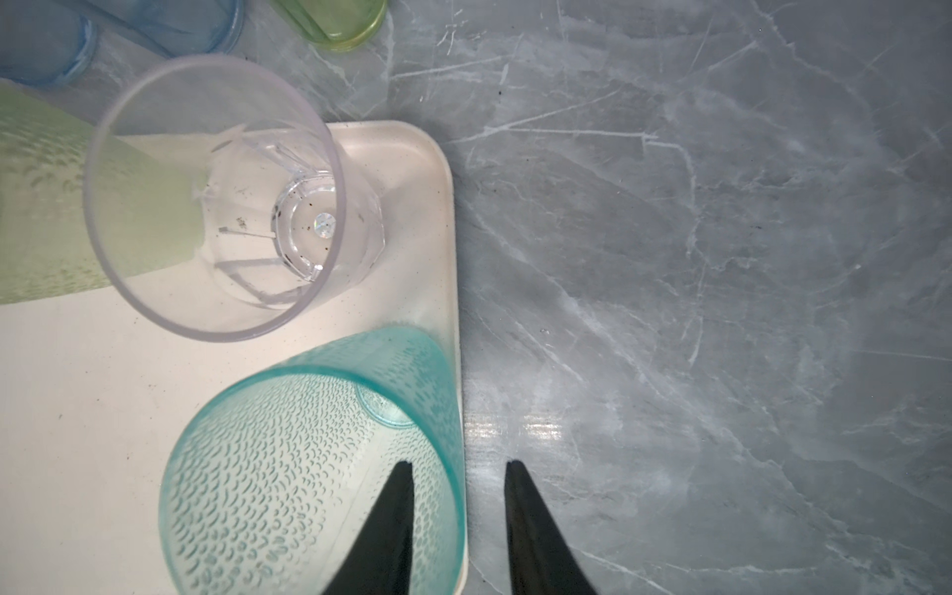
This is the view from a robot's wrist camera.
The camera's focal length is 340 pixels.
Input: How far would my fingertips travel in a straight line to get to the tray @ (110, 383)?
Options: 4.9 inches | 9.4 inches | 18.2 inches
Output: 9.4 inches
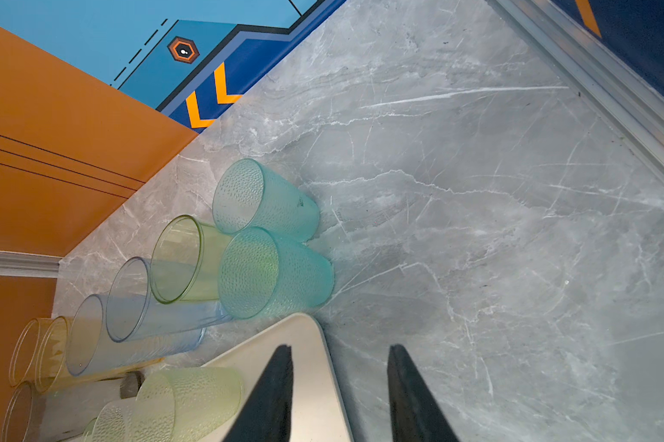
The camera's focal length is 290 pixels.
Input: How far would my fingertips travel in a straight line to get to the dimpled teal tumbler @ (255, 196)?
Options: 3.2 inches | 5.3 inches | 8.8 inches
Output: 8.8 inches
